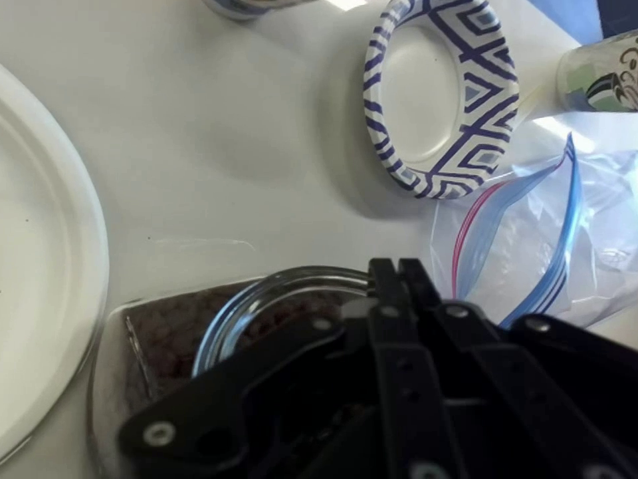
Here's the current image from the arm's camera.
deeper object, point (524, 96) vs point (76, 396): Point (524, 96).
depth margin point (177, 271) over point (56, 374): 0.049 m.
depth of point (156, 253): 0.277 m.
depth at point (406, 360): 0.100 m.
sensor-to-point (98, 126) distance: 0.253 m.
true distance point (524, 96) to point (177, 271): 0.352 m.
